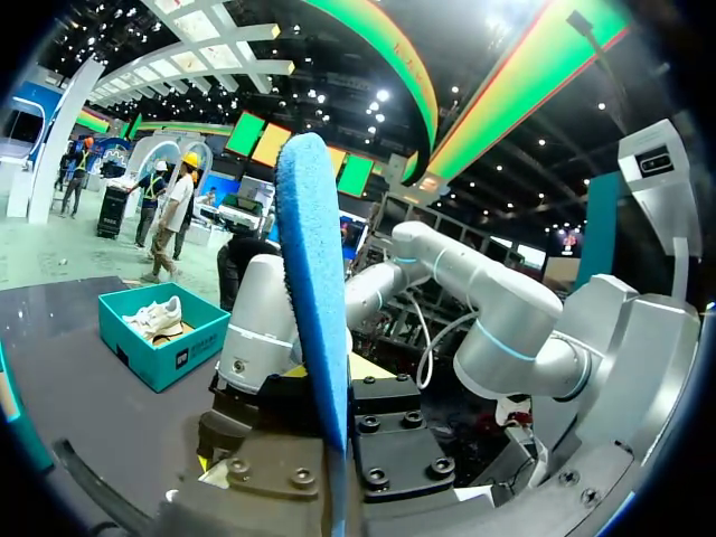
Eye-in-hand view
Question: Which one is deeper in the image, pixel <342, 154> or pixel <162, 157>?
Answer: That would be pixel <342, 154>.

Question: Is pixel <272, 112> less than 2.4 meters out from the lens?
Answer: no

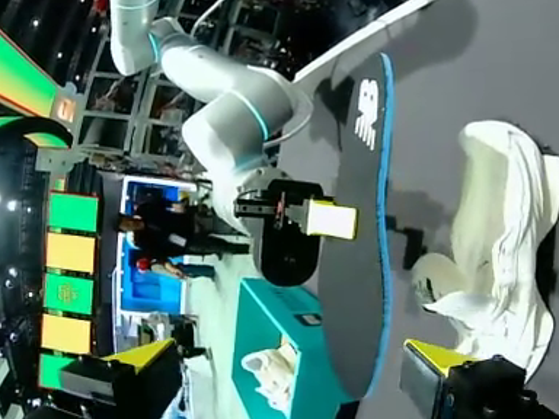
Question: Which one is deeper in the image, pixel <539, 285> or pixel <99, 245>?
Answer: That would be pixel <99, 245>.

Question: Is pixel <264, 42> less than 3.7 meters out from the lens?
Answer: yes

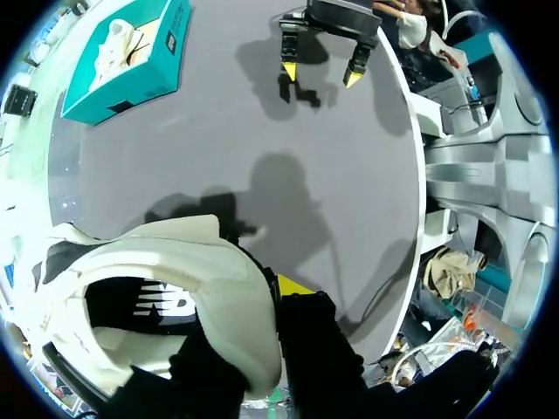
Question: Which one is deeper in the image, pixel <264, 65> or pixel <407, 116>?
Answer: That would be pixel <407, 116>.

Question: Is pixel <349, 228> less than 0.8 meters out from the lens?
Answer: yes

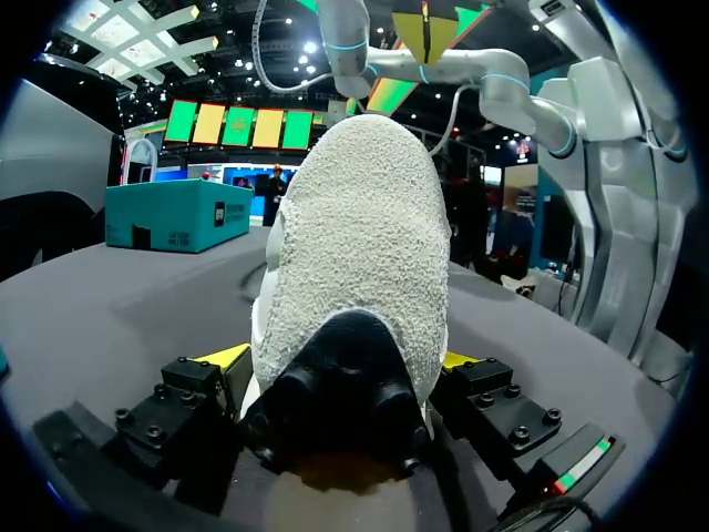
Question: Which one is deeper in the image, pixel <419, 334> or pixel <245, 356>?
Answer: That would be pixel <245, 356>.

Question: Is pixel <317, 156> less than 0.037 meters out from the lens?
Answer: no

